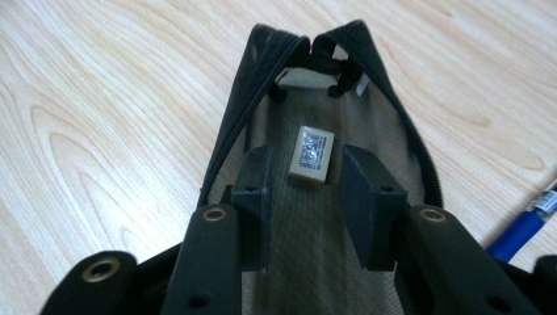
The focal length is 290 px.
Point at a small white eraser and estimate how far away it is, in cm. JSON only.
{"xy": [311, 154], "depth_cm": 17.9}
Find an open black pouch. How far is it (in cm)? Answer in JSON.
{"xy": [263, 85], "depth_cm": 12.3}
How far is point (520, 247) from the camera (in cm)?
16.3
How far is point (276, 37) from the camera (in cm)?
14.1
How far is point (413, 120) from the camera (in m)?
0.197
